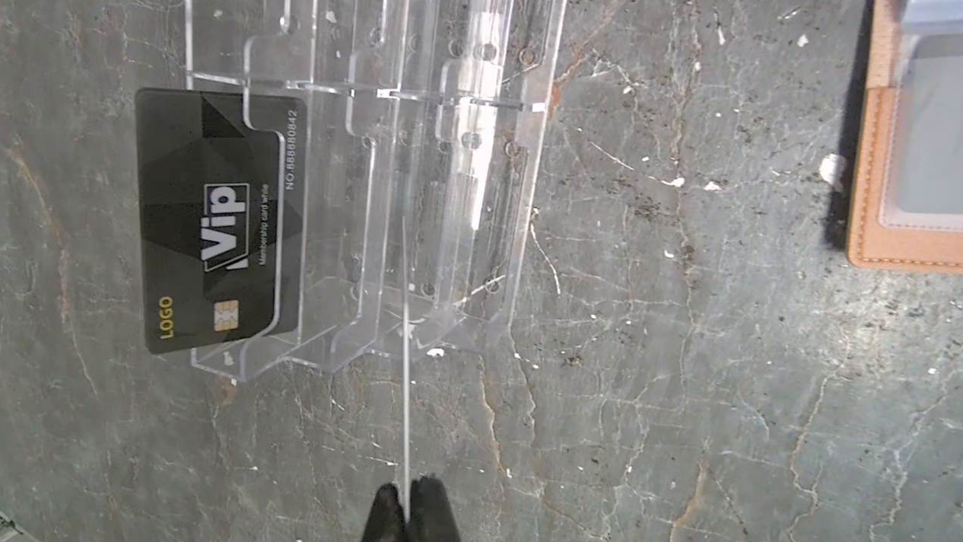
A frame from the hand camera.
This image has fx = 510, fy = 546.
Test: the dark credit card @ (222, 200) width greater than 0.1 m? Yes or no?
No.
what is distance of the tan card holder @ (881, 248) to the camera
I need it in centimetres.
The depth is 17.8 cm.
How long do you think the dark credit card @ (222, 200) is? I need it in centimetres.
Somewhere around 8.4 cm.
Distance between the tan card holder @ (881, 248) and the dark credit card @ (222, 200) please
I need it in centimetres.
23.0 cm
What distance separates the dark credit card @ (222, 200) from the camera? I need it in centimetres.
I'd estimate 17.7 cm.
